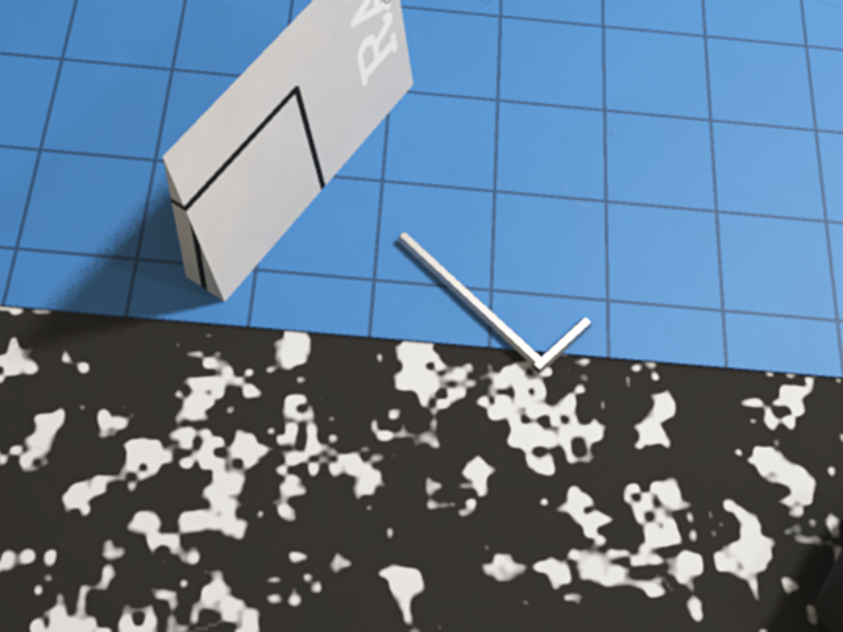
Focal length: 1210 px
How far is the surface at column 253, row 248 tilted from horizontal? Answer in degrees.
77
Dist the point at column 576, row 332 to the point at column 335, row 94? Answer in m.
0.082
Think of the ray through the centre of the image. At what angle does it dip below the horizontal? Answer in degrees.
63
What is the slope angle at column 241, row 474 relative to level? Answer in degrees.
0
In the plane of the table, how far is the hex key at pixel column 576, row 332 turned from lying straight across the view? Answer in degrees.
45
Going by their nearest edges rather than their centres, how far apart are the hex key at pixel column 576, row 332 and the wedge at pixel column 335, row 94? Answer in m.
0.024
